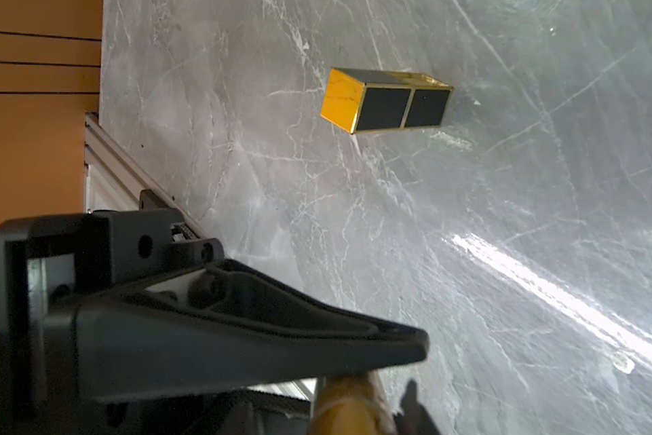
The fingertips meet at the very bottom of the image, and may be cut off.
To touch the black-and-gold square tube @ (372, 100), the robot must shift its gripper two centimetres right, two centimetres up and thirteen centimetres forward.
